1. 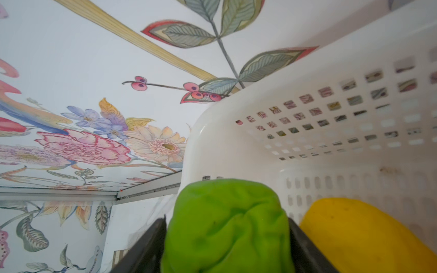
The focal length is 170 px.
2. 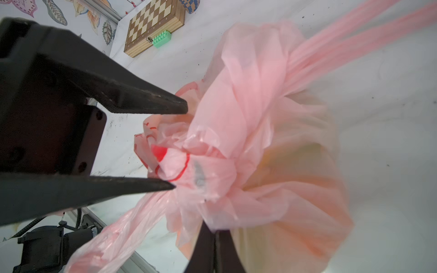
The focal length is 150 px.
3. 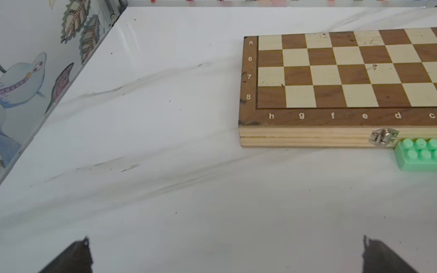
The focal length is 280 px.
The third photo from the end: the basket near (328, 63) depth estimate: 85 millimeters
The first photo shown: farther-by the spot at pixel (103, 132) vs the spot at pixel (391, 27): 160 millimeters
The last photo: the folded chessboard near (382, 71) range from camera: 247 millimeters
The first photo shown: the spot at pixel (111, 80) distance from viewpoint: 149 millimeters
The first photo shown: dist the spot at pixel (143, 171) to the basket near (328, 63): 398 millimeters
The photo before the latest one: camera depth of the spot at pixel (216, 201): 89 millimeters
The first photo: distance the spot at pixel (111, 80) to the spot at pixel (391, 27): 183 millimeters
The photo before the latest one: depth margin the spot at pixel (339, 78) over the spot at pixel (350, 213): 25 millimeters
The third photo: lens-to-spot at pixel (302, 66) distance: 264 millimeters
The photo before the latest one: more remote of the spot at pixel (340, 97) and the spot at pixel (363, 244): the spot at pixel (340, 97)
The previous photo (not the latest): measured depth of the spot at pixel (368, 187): 150 millimeters
